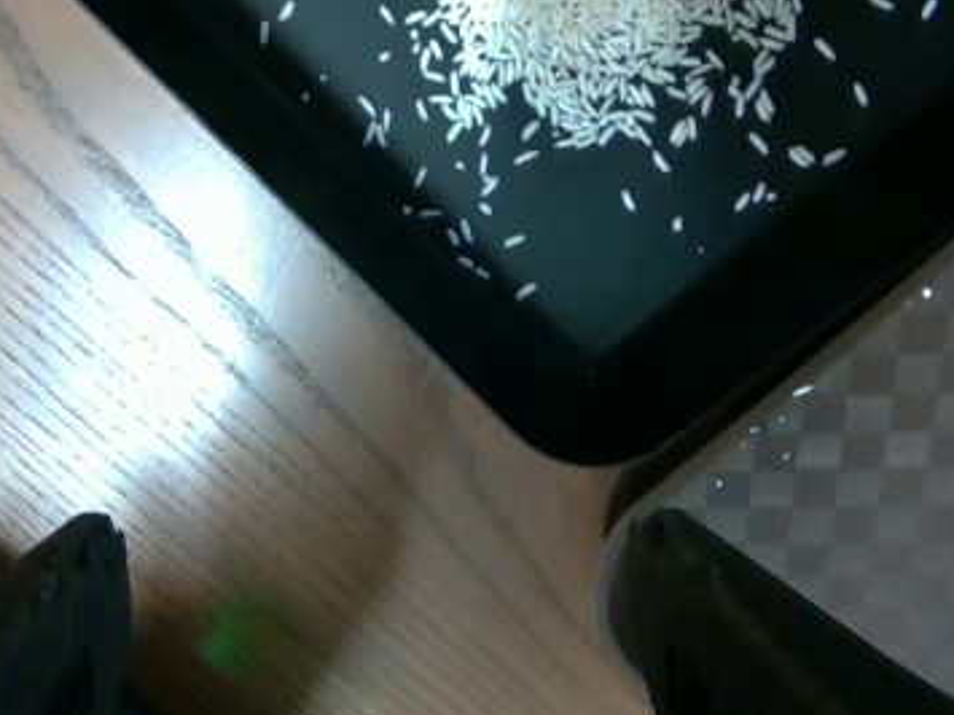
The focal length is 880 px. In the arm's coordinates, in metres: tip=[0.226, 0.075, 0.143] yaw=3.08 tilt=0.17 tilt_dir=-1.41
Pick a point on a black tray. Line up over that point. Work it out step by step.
Black tray: at (670, 318)
Where the gripper would land: (389, 215)
Offset right in the picture ≈ 0.079 m
Offset up in the picture ≈ -0.028 m
Picture right, in the arm's axes = (cos(yaw), sin(yaw)) = (cos(3.08), sin(3.08)) = (-0.998, 0.062)
Picture up, in the arm's axes = (-sin(yaw), cos(yaw)) = (-0.062, -0.998)
Move = offset right × picture right + offset up × picture up = 0.079 × (-0.998, 0.062) + (-0.028) × (-0.062, -0.998) = (-0.077, 0.033) m
New position = tip + move = (0.226, 0.075) + (-0.077, 0.033) = (0.149, 0.108) m
Length of the move = √((-0.077)² + 0.033²) = 0.084 m
Already lined up (within 0.02 m)? 0.084 ≥ 0.02, so no
